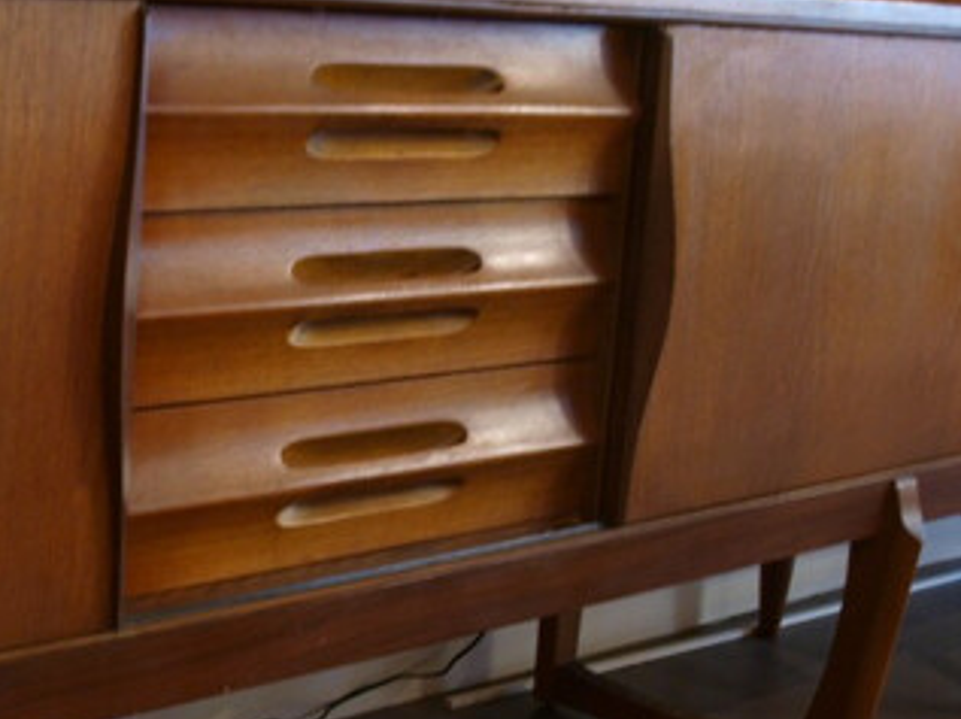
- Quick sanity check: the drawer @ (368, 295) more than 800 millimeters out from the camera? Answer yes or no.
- yes
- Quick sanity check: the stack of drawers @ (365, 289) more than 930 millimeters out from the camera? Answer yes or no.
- yes
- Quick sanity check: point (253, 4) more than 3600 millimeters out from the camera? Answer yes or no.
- no
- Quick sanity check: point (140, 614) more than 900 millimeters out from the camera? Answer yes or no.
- yes
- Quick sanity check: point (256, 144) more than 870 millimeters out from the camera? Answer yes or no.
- yes
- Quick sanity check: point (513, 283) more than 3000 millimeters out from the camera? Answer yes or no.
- no
